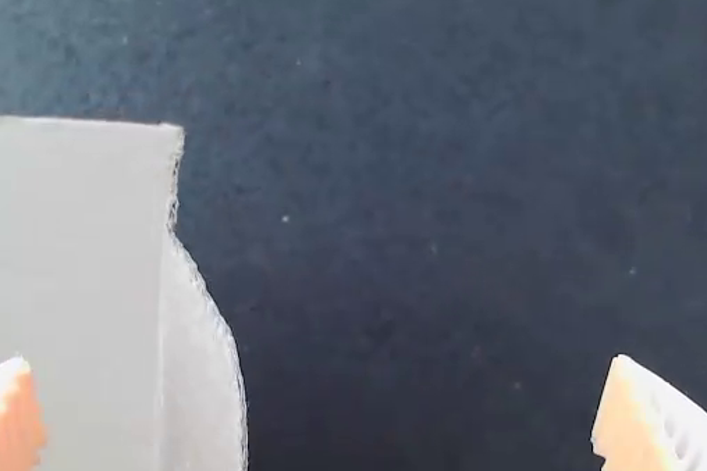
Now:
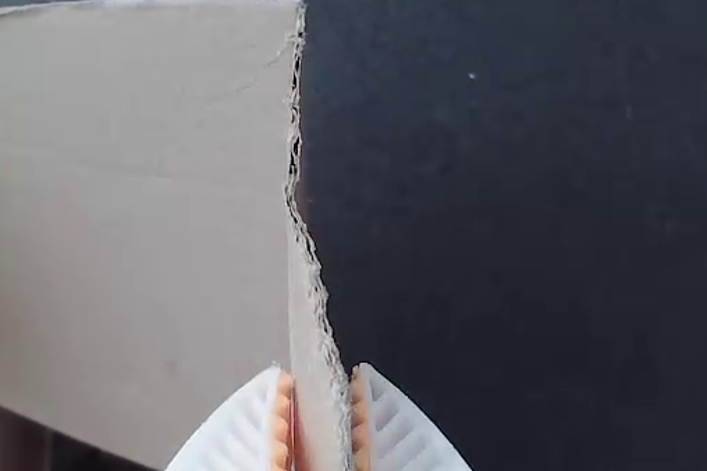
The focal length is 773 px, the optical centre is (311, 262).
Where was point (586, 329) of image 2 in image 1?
[396, 450]
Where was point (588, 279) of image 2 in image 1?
[395, 404]
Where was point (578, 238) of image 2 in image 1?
[385, 367]
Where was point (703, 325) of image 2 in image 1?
[512, 439]
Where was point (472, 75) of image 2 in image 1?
[285, 219]
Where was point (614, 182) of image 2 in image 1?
[419, 314]
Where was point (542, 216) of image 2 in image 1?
[349, 348]
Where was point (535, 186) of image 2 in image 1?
[343, 321]
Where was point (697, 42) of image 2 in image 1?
[505, 179]
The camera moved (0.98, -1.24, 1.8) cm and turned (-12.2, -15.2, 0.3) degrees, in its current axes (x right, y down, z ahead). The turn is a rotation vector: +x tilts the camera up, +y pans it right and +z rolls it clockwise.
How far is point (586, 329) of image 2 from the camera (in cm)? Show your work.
Match in image 1: (396, 450)
Lens distortion: too large to triangulate
Depth by eye ≈ 25.1 cm
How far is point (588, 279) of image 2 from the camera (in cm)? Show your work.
Match in image 1: (395, 404)
Lens distortion: too large to triangulate
Depth by eye ≈ 25.2 cm
